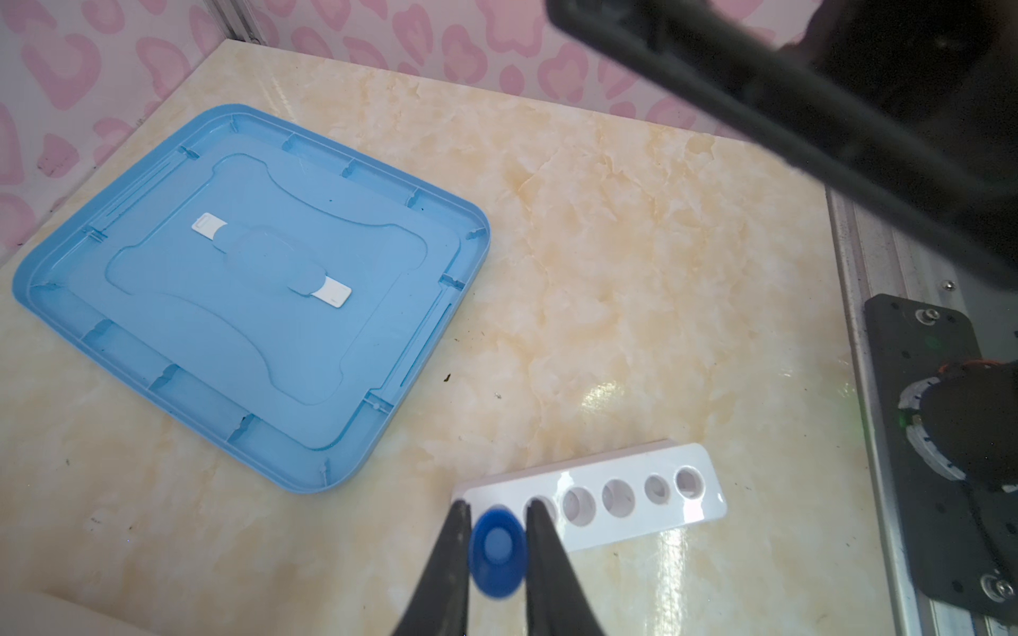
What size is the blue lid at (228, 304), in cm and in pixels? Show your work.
True size ≈ 25.8 cm
Edge pixels: (163, 408), (333, 141)
Size in the image = √((333 − 163)² + (408 − 141)²) = 317 px
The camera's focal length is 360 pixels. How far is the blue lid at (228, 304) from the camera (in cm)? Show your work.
Distance = focal length × true size ÷ size in the image = 360 × 25.8 ÷ 317 = 29.3 cm
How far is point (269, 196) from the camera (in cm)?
33.3
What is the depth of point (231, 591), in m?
0.213
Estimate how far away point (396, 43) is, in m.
0.458
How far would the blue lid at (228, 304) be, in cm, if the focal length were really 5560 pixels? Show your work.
Distance = focal length × true size ÷ size in the image = 5560 × 25.8 ÷ 317 = 452.5 cm
